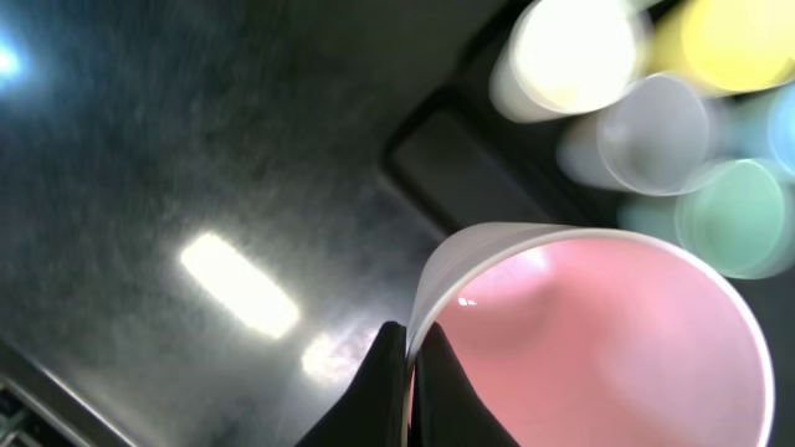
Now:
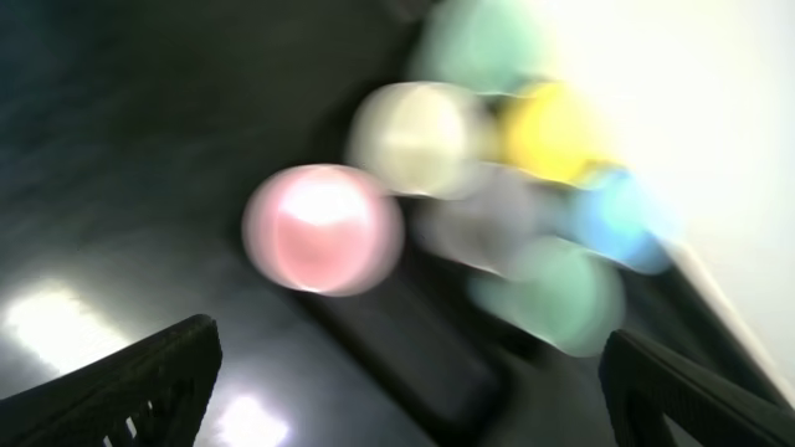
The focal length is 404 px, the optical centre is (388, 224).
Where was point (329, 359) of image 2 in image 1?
hidden
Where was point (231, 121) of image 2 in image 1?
[380, 50]
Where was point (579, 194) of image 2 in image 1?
[782, 105]
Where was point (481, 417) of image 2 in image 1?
hidden
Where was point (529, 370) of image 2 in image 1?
hidden
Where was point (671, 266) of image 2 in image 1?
out of view
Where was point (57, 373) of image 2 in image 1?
[252, 274]
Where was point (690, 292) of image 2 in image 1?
out of view
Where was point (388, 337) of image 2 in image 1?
hidden
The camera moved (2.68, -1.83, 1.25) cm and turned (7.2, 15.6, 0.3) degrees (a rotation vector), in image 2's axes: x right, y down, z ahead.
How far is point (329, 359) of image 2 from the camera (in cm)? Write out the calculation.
Match in image 1: hidden, so can't triangulate
Depth ~ 32.5 cm
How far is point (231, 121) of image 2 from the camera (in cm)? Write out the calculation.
Match in image 1: (380, 50)
Lens distortion: small
Corrected for the turn = (380, 50) rotated by (-7.2, -15.6, -0.3) degrees = (269, 102)
Parallax in x = 269 - 231 = 38 px
Pixels from centre = 269 - 388 = -119 px
Depth = (focal length * move right - pixels from centre * move ahead) / parallax = (404 * 2.68 - (-119) * 1.25) / 38 = (1082.72 - (-148.75)) / 38 = 1231.47 / 38 = 32.4 cm
